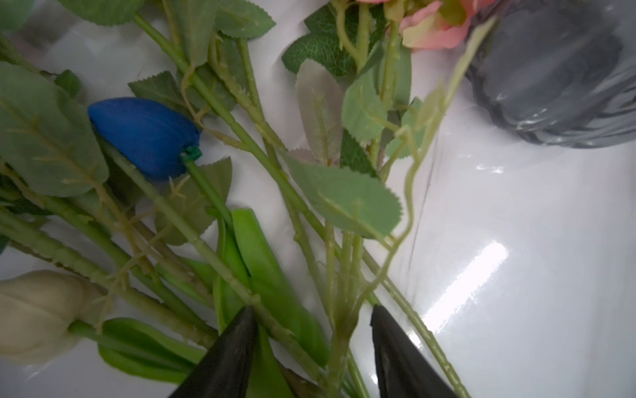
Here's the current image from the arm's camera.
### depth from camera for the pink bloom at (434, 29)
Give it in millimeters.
96 mm

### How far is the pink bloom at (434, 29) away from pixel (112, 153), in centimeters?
15 cm

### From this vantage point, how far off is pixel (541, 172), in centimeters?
12 cm

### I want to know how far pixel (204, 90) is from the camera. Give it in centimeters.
11 cm

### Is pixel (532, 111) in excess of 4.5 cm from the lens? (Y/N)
Y

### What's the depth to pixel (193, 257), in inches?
5 in

